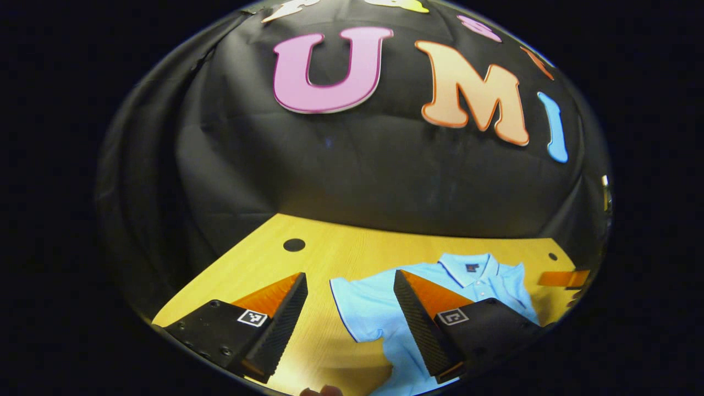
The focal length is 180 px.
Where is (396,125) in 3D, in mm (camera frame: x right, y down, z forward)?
(95, -183, 337)

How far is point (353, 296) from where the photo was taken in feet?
0.804

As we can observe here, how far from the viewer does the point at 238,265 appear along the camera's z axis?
0.291 m

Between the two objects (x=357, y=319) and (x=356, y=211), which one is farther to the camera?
(x=356, y=211)

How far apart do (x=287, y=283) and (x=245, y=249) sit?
304 mm

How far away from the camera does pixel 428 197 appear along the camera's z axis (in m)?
0.401

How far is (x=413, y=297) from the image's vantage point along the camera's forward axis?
0.318 feet

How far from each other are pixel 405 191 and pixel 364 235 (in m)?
0.163

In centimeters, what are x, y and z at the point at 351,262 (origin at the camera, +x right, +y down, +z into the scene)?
(-0.1, 14.3, 34.3)

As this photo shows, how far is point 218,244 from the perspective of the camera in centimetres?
54.9

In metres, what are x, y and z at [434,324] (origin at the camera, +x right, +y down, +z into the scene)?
(0.043, 0.073, 0.061)

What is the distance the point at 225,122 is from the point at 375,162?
473mm

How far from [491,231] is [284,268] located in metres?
0.577

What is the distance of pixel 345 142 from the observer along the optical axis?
372 mm

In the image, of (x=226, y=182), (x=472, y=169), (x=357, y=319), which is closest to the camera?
(x=357, y=319)

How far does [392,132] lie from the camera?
345 mm

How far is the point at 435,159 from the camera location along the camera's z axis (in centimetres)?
35.6

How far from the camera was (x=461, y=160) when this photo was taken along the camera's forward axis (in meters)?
0.342

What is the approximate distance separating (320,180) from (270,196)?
0.176 m

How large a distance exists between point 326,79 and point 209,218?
646mm

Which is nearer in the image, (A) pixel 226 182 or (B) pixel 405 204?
(B) pixel 405 204

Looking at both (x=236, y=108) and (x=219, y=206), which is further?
(x=219, y=206)

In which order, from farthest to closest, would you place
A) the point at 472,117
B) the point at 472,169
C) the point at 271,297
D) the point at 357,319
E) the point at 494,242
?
1. the point at 494,242
2. the point at 472,169
3. the point at 472,117
4. the point at 357,319
5. the point at 271,297
